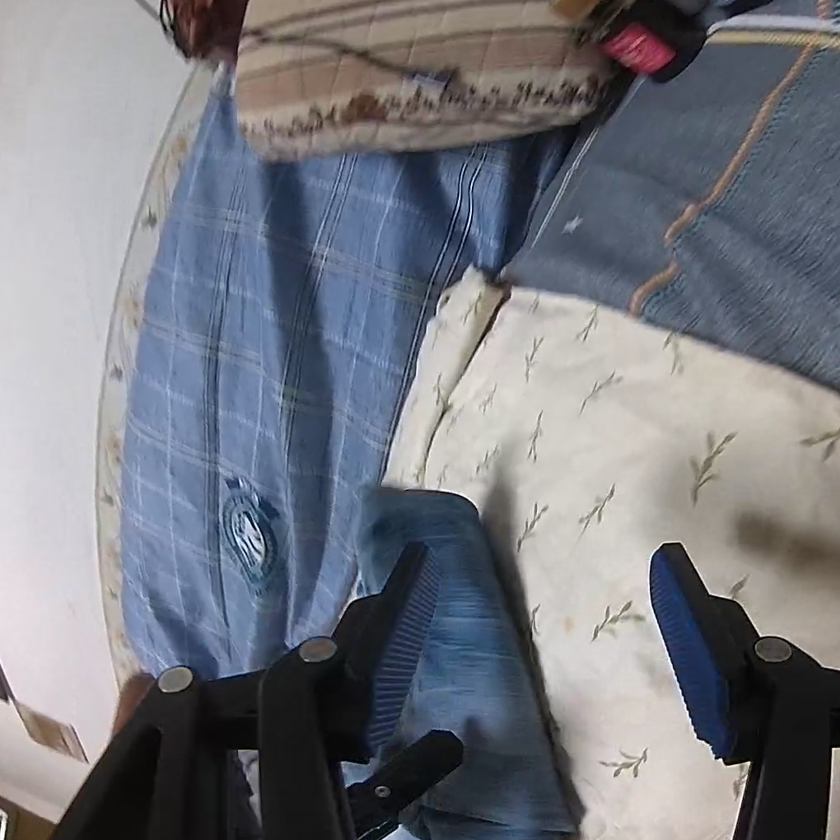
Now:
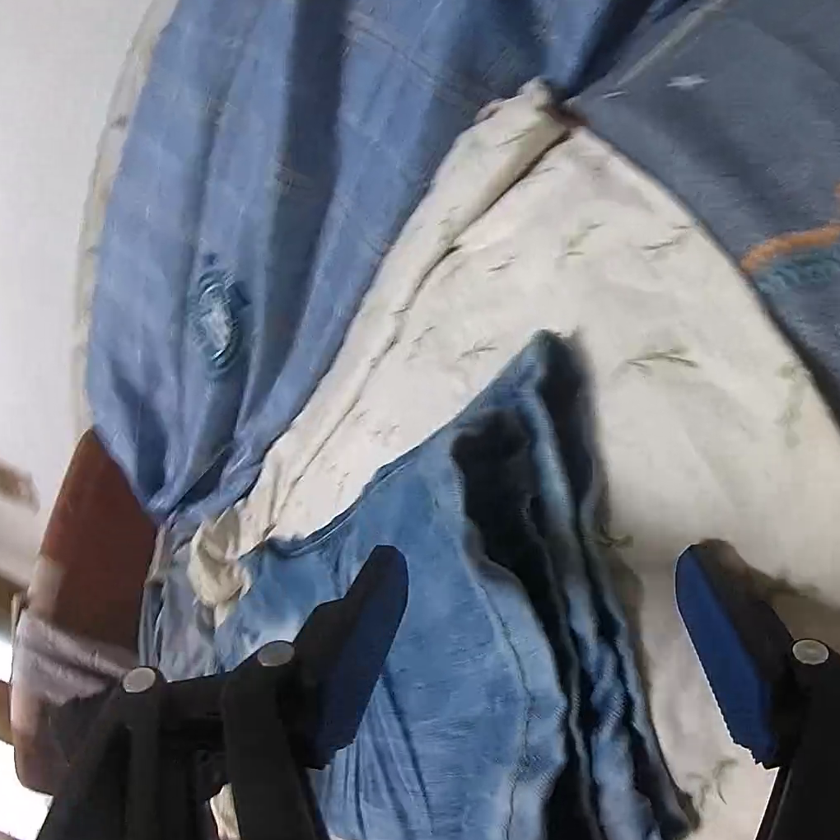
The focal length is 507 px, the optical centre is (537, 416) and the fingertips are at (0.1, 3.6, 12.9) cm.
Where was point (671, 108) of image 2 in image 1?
[566, 245]
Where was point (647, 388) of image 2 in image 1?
[599, 406]
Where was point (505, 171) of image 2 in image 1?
[470, 336]
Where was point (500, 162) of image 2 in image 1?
[465, 330]
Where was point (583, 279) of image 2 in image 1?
[544, 376]
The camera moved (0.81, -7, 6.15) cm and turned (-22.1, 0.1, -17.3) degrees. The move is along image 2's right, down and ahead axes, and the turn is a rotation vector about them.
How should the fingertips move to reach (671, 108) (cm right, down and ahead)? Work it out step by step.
Same point in image 1: (566, 245)
Lens distortion: too large to triangulate
Estimated depth: about 18.1 cm
Right of the camera: about 5.7 cm
Down from the camera: about -13.1 cm
From the fingertips = (right, down, depth) - fingertips = (5.7, -13.1, 18.1) - (0.1, 3.6, 12.9) = (5.6, -16.7, 5.2) cm
Between the fingers? no
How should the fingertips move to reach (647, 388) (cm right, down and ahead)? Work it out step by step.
Same point in image 1: (599, 406)
Lens distortion: small
Without the rotation = (599, 406) rotated by (22.1, -0.1, 17.3) degrees = (634, 223)
Parallax in y = 223 - 388 = -165 px
Pixels from centre = 223 - 416 = -193 px
Depth = (focal length * move down - pixels from centre * move ahead) / parallax = (507 * (-7) - (-193) * 6.15) / (-165) = (-3549 - (-1186.95)) / (-165) = -2362.05 / (-165) = 14.3 cm
Right of the camera = (x - centre x) * depth / focal length = (647 - 537) * 14.3 / 507 = 3.1 cm
Down from the camera = (y - centre y) * depth / focal length = (388 - 416) * 14.3 / 507 = -0.8 cm
From the fingertips = (right, down, depth) - fingertips = (3.1, -0.8, 14.3) - (0.1, 3.6, 12.9) = (3.0, -4.4, 1.4) cm
Between the fingers? no
